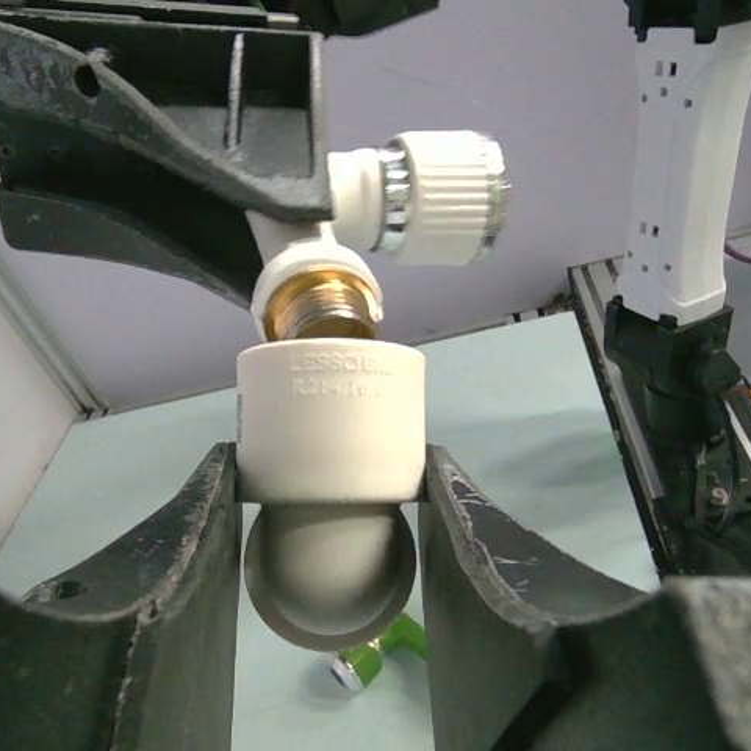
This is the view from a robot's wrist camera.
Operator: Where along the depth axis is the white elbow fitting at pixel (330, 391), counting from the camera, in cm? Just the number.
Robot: 12.0
